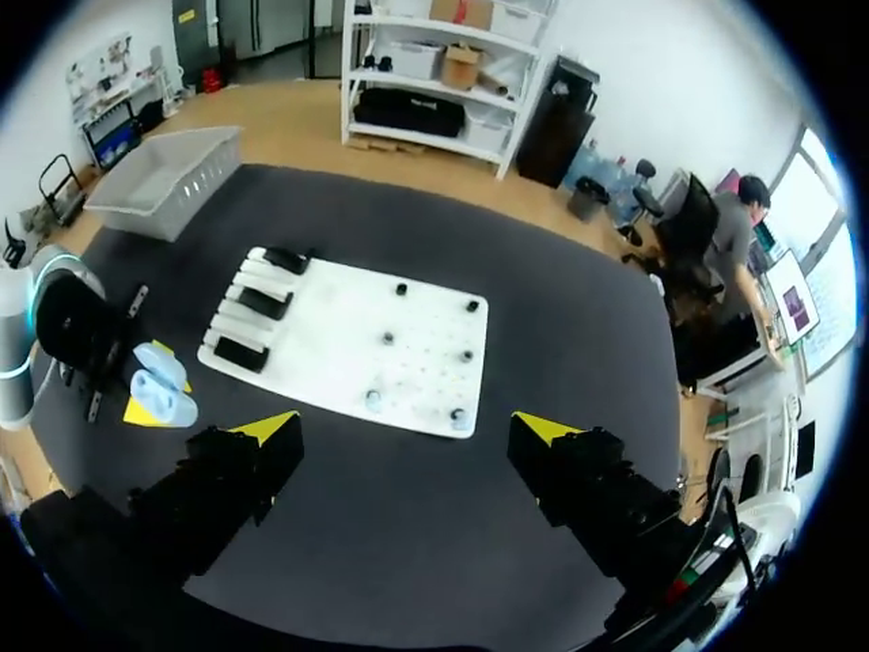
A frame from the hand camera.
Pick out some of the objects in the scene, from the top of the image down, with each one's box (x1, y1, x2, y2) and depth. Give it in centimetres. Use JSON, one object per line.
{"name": "black bag", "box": [354, 88, 466, 137], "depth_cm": 154.9}
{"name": "white plastic bin", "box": [464, 105, 513, 152], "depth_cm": 152.1}
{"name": "black trash can", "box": [568, 177, 610, 223], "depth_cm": 149.2}
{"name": "white plastic board", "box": [198, 247, 489, 439], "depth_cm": 28.3}

